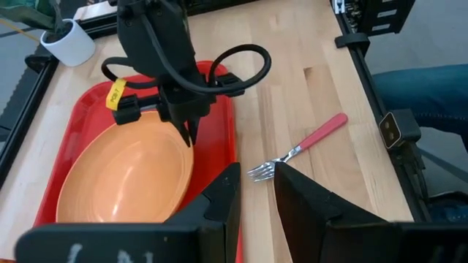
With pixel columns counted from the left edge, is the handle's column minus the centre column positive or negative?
positive
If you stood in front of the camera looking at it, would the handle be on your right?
no
